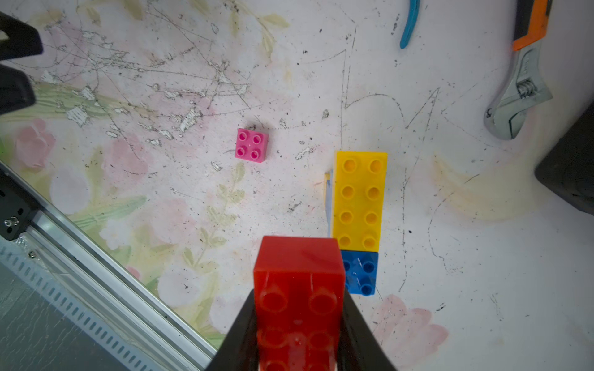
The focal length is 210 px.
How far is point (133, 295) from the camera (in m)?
0.307
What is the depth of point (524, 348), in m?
0.273
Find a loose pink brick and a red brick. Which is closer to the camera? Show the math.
Loose pink brick: pixel (251, 146), depth ≈ 23.4 cm
Red brick: pixel (299, 269), depth ≈ 7.1 cm
Comparison: 7.1 < 23.4
Answer: red brick
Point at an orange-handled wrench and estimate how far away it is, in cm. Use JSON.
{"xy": [520, 81], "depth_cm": 20.9}
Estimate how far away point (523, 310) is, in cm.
26.3
